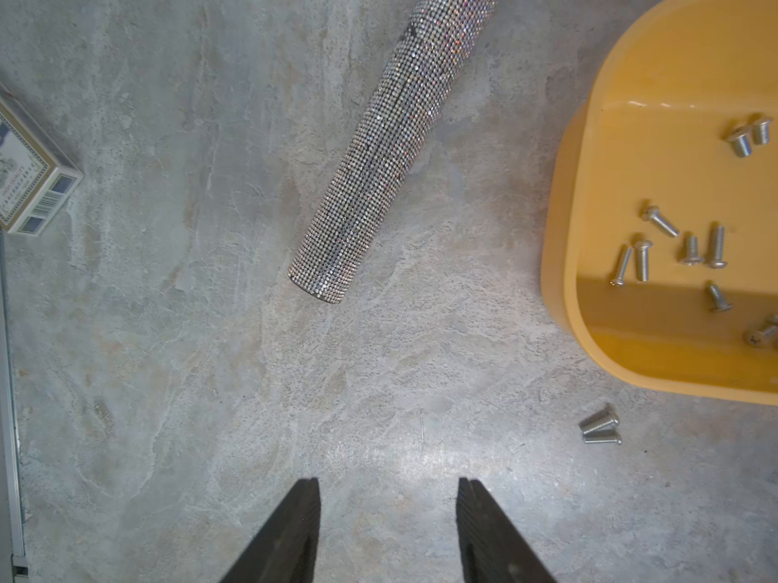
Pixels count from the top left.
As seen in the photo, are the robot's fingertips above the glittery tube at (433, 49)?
No.
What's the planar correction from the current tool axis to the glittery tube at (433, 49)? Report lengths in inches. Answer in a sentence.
In gripper coordinates, pointing the fingers straight at the glittery tube at (433, 49) calls for a shift of 0.8 in right and 4.8 in up.
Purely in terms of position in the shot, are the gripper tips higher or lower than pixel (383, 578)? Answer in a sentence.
In the shot, the gripper tips appear higher than pixel (383, 578).
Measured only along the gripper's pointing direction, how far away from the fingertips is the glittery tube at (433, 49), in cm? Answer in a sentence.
In the gripper's forward direction, the gap from the tips to the glittery tube at (433, 49) measures 14.4 cm.
